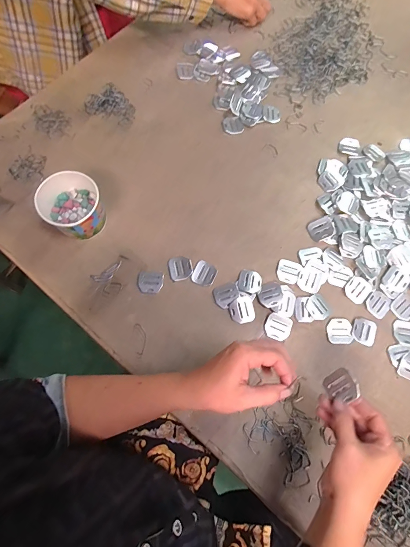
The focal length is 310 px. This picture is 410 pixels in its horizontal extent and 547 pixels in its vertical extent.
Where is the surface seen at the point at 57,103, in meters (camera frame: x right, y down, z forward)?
(-0.301, -0.346, 0.642)

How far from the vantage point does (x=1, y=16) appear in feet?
2.06

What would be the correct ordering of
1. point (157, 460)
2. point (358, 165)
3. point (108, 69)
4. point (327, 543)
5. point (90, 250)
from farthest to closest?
point (108, 69) → point (358, 165) → point (90, 250) → point (157, 460) → point (327, 543)

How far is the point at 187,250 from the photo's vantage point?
1.743ft

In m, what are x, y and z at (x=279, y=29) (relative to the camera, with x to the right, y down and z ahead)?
(0.167, -0.551, 0.711)

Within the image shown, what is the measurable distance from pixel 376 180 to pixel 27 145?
650 mm

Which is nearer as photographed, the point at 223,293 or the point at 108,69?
the point at 223,293

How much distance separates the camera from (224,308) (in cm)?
50.5

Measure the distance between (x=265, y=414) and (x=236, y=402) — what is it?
6.14 inches

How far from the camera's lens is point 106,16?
2.634 feet

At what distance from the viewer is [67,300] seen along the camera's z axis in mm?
504

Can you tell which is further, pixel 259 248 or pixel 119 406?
pixel 259 248

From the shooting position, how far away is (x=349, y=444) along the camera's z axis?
1.110ft

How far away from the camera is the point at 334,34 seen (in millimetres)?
702

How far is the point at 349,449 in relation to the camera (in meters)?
0.34

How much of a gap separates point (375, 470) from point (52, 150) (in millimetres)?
693

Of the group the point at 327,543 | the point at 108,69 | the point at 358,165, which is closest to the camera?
the point at 327,543

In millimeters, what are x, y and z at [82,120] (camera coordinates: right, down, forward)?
(-240, -299, 618)

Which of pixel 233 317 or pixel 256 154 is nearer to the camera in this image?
pixel 233 317

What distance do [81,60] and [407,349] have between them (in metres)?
0.84

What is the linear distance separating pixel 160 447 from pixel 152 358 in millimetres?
132

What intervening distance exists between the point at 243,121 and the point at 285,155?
10.9 centimetres

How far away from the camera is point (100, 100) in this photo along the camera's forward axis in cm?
62.1
